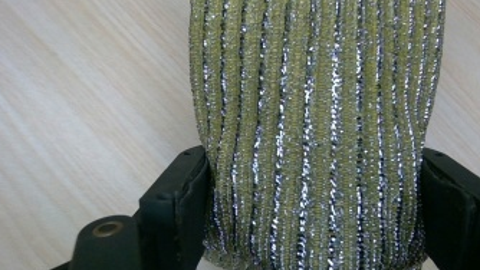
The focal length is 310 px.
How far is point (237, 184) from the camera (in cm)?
7.7
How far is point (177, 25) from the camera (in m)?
0.15
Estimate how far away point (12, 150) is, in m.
0.14
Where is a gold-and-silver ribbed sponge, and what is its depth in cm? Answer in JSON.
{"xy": [316, 46], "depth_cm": 7.1}
